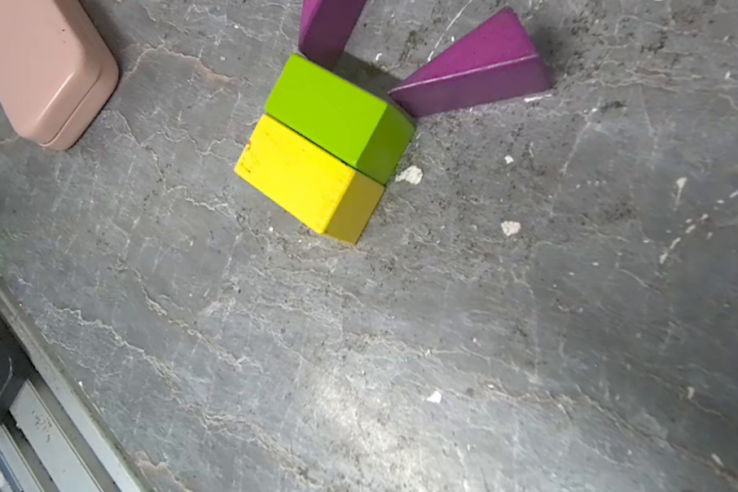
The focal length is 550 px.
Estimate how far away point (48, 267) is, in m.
0.340
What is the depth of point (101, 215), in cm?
32.9
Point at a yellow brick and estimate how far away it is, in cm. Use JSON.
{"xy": [331, 195], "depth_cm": 23.0}
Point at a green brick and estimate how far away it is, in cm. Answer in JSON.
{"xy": [336, 114], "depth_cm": 23.8}
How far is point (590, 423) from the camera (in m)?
0.200
